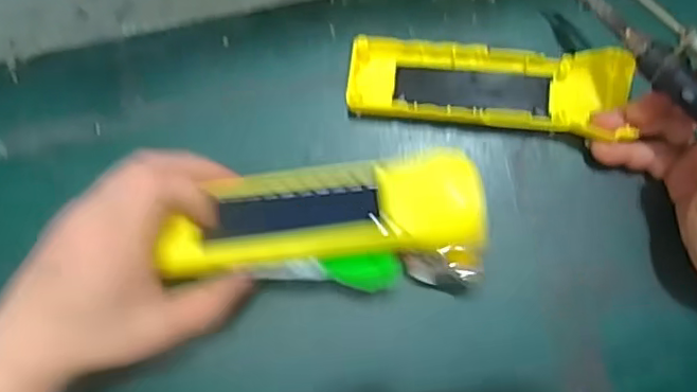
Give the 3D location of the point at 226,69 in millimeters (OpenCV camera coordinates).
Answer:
(-72, -76, 394)

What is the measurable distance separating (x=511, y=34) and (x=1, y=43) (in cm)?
31.0

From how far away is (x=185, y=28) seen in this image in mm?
397

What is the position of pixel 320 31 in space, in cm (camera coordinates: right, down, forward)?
(-1.5, -10.0, 39.2)

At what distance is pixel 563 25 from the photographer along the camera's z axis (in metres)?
0.38

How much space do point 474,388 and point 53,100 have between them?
305 mm

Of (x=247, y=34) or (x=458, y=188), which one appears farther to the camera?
(x=247, y=34)

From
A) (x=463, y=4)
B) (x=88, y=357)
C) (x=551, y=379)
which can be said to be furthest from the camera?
(x=463, y=4)

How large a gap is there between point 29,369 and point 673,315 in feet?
1.11

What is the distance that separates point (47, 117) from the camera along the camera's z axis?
1.316 feet

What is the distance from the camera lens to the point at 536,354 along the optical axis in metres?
0.35

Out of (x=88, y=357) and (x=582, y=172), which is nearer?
(x=88, y=357)

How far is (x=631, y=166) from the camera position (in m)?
0.35

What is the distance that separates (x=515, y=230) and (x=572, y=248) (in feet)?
0.12

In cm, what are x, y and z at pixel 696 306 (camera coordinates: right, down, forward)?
(20.5, 6.5, 35.0)

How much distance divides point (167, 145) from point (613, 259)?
27.6 cm

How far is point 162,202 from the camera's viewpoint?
0.945 ft

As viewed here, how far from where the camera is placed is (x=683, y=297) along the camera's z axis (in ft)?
1.16

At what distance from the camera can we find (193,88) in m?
0.39

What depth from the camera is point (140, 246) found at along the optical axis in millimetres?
292

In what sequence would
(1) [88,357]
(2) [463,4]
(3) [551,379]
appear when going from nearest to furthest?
1. (1) [88,357]
2. (3) [551,379]
3. (2) [463,4]

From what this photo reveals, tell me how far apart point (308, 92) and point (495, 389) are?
0.683ft

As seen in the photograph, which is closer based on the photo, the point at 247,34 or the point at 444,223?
the point at 444,223
